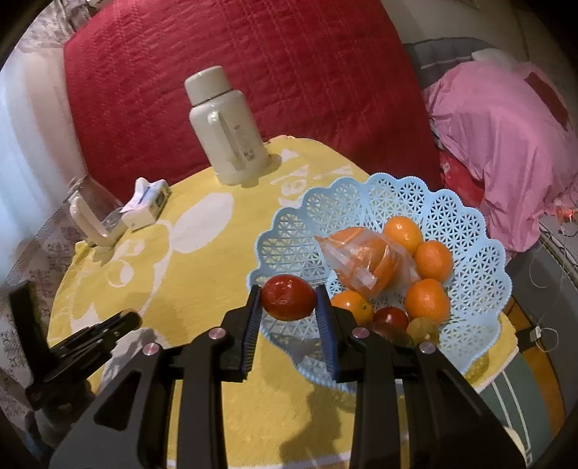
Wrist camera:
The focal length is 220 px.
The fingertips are 7.3 centimeters off the table.
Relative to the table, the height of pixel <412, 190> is 4.0 centimeters.
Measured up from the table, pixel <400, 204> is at 2.8 centimeters.
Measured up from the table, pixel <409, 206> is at 2.8 centimeters.
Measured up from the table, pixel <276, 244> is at 4.9 centimeters.
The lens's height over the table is 18.5 centimeters.
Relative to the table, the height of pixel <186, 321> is 0.0 centimeters.
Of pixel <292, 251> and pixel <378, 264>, pixel <292, 251> is lower.
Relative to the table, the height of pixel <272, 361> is 0.0 centimeters.
